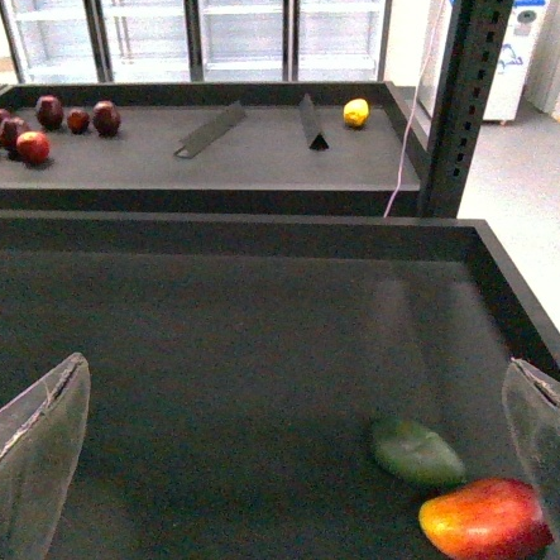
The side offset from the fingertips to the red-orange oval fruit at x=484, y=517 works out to 19.0 cm right.
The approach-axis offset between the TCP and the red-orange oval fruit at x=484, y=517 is 18.7 cm.
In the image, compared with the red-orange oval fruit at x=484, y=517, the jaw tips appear higher.
